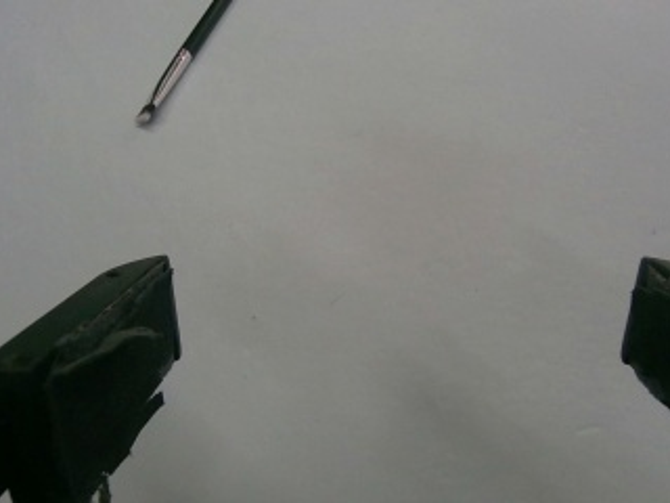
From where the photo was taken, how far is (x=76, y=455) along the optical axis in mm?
63

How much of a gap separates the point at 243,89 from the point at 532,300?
17.1 cm

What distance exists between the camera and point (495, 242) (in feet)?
0.578

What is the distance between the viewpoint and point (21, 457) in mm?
60

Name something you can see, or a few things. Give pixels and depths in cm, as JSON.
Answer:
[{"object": "thin black make-up brush", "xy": [179, 63], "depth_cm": 24.4}]

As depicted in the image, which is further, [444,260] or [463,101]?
[463,101]

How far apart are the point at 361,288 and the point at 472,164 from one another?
74mm

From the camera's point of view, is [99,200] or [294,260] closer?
[294,260]

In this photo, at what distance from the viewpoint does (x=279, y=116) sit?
22.1 cm

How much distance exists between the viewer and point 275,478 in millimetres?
149

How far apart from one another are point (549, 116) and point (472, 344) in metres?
0.114

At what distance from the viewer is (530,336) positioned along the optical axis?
15.8cm

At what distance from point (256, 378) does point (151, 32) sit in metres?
0.213

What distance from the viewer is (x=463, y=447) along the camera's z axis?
0.145m

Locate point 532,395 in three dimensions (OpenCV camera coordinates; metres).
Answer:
(0.066, 0.048, 0.149)

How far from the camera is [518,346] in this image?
0.157 m

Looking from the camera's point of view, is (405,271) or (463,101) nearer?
(405,271)

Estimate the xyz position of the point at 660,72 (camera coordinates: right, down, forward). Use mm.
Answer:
(154, -85, 206)
